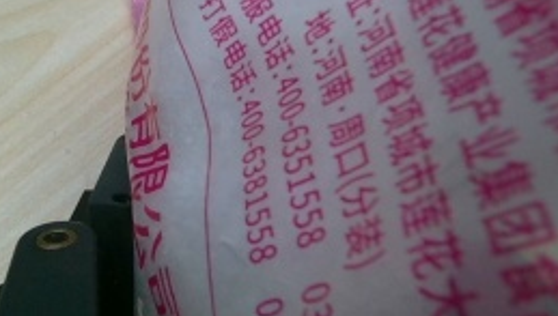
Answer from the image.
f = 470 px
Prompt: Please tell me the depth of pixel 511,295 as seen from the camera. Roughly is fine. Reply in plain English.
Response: The z-distance from the camera to pixel 511,295 is 4 cm.

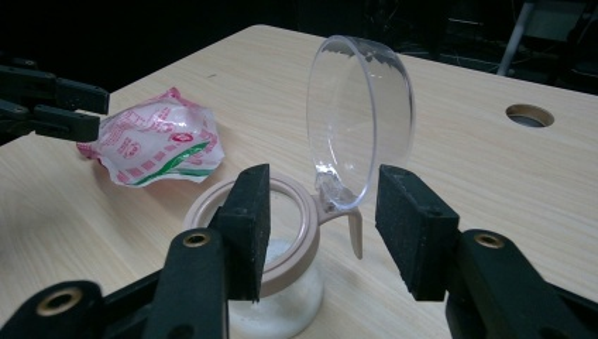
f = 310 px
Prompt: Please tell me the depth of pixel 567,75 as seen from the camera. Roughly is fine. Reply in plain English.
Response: The z-distance from the camera to pixel 567,75 is 88 cm.

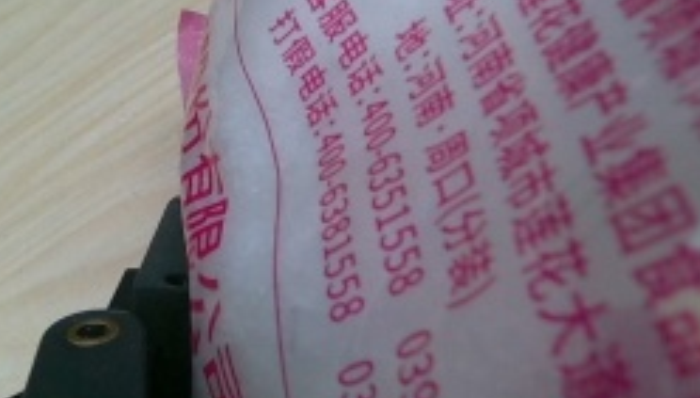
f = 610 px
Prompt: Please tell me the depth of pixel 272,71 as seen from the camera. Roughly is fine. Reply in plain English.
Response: The z-distance from the camera to pixel 272,71 is 8 cm.

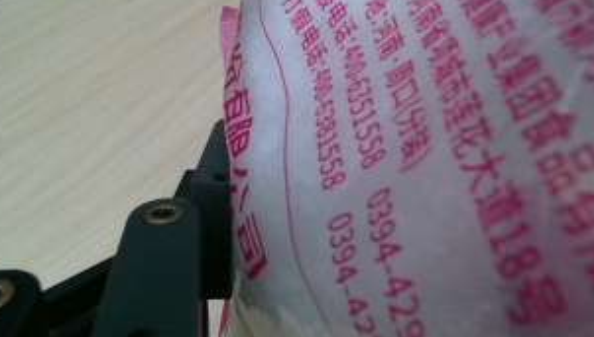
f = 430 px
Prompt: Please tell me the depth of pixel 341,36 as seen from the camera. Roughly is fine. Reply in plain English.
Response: The z-distance from the camera to pixel 341,36 is 7 cm.

